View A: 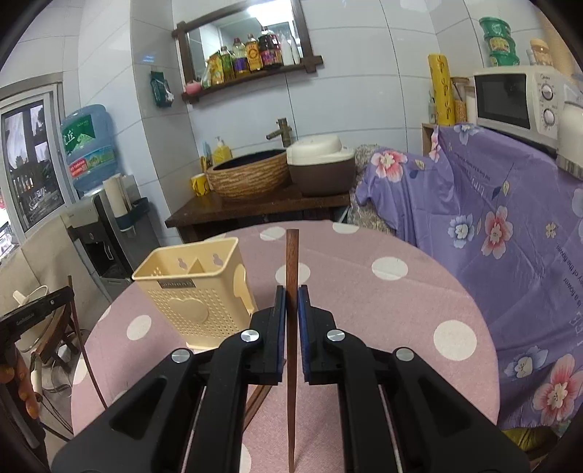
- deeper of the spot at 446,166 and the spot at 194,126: The spot at 194,126.
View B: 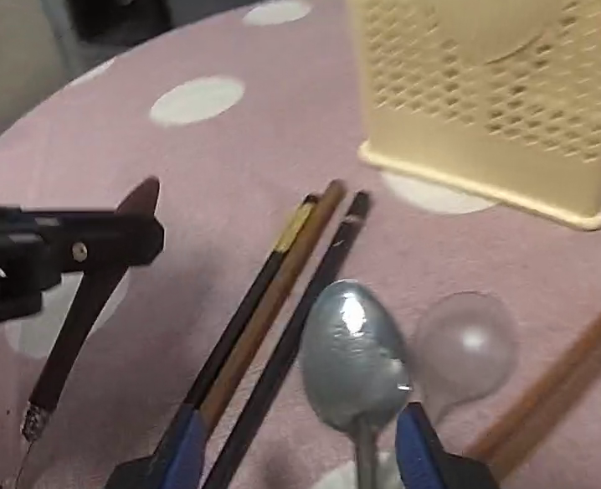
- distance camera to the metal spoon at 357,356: 6.4 inches.
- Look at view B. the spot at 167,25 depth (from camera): 35.4 inches.
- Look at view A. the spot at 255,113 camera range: 41.7 inches.
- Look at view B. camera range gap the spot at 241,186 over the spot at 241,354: 3.4 inches.
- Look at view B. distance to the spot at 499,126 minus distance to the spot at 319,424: 1.9 inches.
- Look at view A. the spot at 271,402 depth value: 8.5 inches.
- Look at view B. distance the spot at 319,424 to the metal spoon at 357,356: 1.1 inches.
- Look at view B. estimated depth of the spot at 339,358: 6.5 inches.
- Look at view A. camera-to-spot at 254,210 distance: 32.4 inches.
